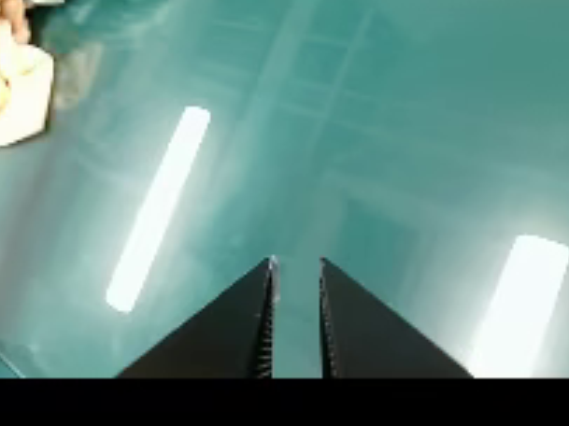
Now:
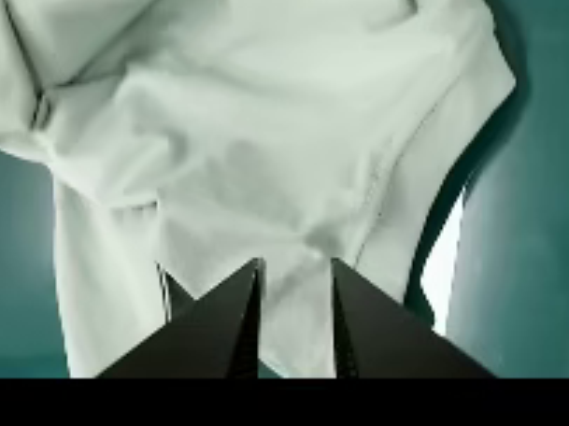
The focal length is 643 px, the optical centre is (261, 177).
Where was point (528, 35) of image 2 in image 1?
out of view
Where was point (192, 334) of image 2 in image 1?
on the gripper
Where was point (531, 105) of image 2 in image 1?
out of view
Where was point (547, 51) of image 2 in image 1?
out of view
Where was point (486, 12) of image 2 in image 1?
out of view
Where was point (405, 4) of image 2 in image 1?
out of view
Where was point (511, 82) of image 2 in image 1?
out of view
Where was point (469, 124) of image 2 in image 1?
out of view
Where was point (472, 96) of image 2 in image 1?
out of view
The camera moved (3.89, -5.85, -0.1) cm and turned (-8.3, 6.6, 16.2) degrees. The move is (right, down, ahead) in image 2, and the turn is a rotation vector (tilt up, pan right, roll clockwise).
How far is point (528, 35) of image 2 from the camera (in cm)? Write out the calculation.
Match in image 1: out of view, so can't triangulate
Depth by eye ≈ 27.8 cm
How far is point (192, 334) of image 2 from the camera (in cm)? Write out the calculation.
Match in image 1: it moves with the camera, so can't triangulate
Depth by eye ≈ 11.8 cm
